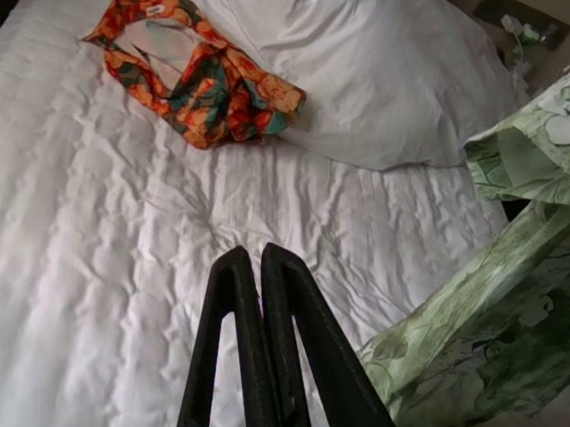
Please determine how far apart the pillow and the orange patterned garment are.
[a] 36.6cm [b] 22.5cm
Answer:
[a]
With the gripper opened to 40cm, will the orange patterned garment fit between the fingers?
[a] Yes [b] No
Answer:
[a]
